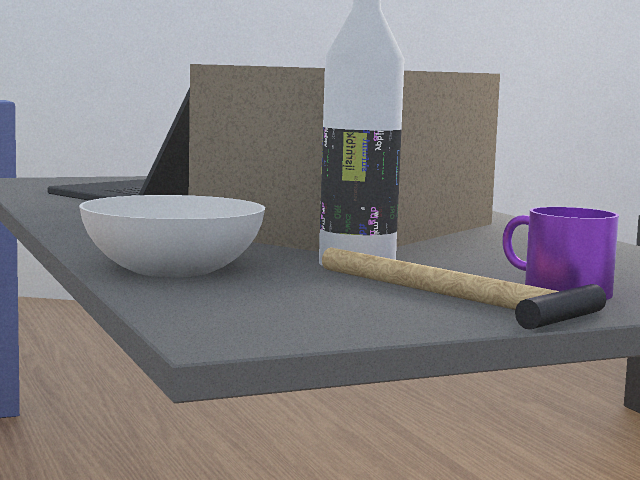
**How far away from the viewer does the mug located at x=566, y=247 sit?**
~1046 mm

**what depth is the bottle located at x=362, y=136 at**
~1153 mm

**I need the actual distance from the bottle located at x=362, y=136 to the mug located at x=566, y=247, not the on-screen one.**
~253 mm

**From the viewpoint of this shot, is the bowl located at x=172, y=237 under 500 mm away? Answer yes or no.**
no

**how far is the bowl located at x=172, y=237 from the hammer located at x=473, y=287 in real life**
~298 mm

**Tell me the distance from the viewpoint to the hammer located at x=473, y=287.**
~1022 mm

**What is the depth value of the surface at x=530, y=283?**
~1080 mm

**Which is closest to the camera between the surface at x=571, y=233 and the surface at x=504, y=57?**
the surface at x=571, y=233

